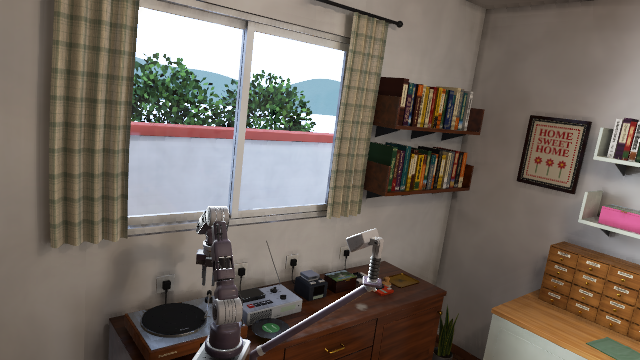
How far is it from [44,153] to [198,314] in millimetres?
894

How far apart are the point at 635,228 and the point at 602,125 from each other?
2.157 ft

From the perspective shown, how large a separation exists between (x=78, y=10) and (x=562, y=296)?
287.3 centimetres

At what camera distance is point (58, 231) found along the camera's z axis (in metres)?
1.663

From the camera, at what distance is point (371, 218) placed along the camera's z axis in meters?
2.913

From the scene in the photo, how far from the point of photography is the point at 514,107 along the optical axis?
305.2 centimetres

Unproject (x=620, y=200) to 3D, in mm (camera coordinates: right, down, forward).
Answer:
(1771, 121, 2574)

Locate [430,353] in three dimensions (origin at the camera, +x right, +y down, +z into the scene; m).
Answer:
(0.698, 1.096, 2.759)

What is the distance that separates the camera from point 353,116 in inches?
99.46

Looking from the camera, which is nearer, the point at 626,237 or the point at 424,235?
the point at 626,237

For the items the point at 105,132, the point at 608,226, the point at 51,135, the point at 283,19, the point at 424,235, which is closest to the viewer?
the point at 51,135

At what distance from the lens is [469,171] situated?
10.257 feet

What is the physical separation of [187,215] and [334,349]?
3.222 feet

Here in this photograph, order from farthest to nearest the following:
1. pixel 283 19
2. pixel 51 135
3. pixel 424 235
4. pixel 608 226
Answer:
pixel 424 235
pixel 608 226
pixel 283 19
pixel 51 135

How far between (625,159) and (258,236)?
2040 millimetres

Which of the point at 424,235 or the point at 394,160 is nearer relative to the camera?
the point at 394,160

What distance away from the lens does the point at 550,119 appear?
2848mm

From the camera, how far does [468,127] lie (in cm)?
312.4

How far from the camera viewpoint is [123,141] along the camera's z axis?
5.805 ft

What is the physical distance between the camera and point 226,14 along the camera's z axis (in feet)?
6.563

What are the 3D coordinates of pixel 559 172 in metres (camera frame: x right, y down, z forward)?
(1.547, -0.048, 2.821)

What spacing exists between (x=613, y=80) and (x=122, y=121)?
8.816 ft

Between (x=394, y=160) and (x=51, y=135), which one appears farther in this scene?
(x=394, y=160)
